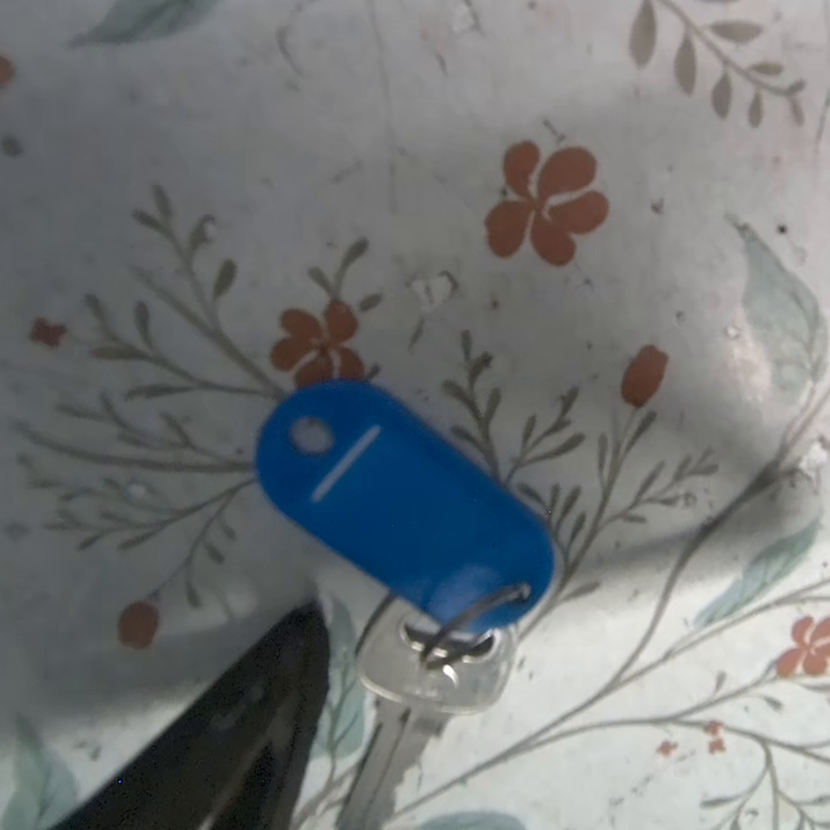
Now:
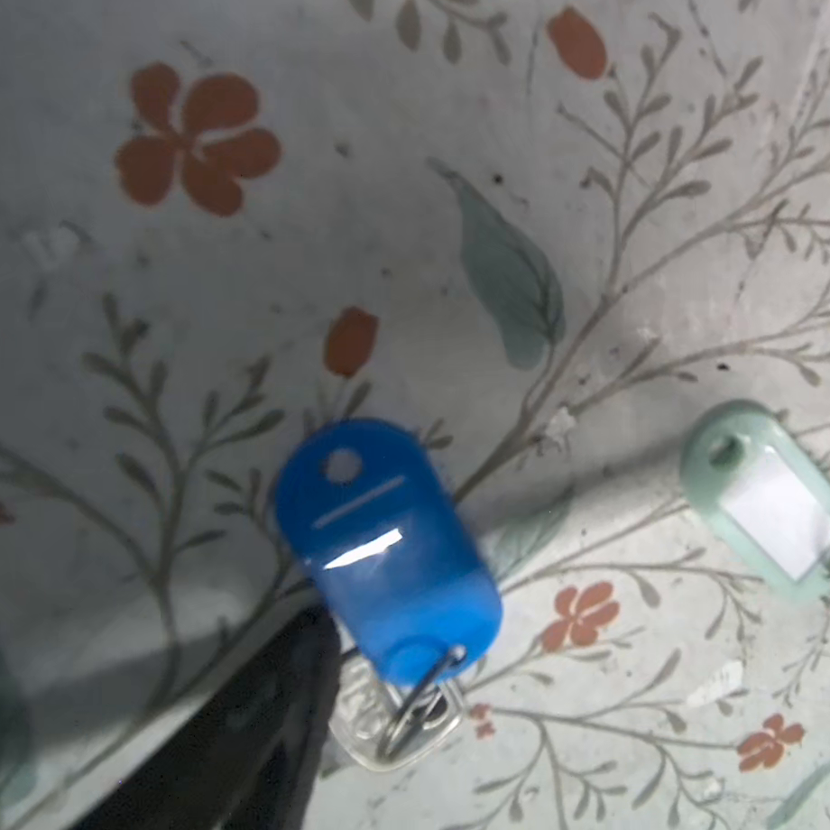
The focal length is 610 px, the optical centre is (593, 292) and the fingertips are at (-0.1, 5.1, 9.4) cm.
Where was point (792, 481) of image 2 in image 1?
out of view
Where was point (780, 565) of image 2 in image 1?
out of view
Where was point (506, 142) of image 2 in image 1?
[793, 195]
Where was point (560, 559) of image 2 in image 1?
[800, 589]
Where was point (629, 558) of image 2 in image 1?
out of view
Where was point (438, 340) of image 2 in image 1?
[716, 376]
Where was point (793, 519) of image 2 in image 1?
out of view
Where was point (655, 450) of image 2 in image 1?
out of view
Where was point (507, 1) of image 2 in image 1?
[806, 69]
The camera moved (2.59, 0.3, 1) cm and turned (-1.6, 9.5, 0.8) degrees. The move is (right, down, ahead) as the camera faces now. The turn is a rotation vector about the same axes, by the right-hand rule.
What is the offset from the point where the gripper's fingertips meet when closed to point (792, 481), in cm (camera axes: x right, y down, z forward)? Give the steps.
In image 1: out of view, so can't triangulate
Depth by eye ≈ 11.4 cm
Right of the camera ≈ 3.7 cm
Down from the camera ≈ 3.3 cm
From the fingertips = (right, down, depth) - fingertips = (3.7, 3.3, 11.4) - (-0.1, 5.1, 9.4) = (3.8, -1.8, 2.0) cm
Between the fingers? no
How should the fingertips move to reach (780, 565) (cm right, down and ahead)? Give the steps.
In image 1: out of view, so can't triangulate
Depth by eye ≈ 11.9 cm
Right of the camera ≈ 3.7 cm
Down from the camera ≈ 5.0 cm
From the fingertips = (right, down, depth) - fingertips = (3.7, 5.0, 11.9) - (-0.1, 5.1, 9.4) = (3.8, -0.1, 2.5) cm
Between the fingers? no
